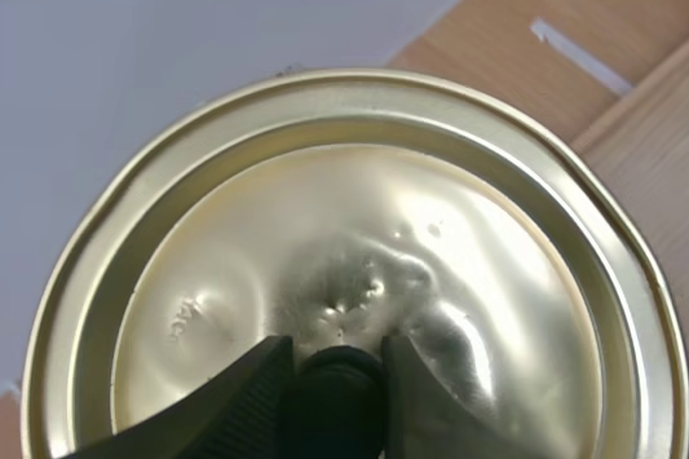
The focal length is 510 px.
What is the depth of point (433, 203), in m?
0.15
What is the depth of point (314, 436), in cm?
11.2
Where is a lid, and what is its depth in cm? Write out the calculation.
Position in the image: (352, 206)
Opposite edges: (67, 248), (677, 326)
Size in pixels = √((677 - 67)² + (326 - 248)²) = 615 px
Real size ≈ 17.4 cm
Distance from the camera = focal length × real size / size in pixels = 510 × 17.4 / 615 = 14.4 cm
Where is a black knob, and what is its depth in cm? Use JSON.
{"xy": [332, 407], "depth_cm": 11.2}
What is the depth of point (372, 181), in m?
0.15
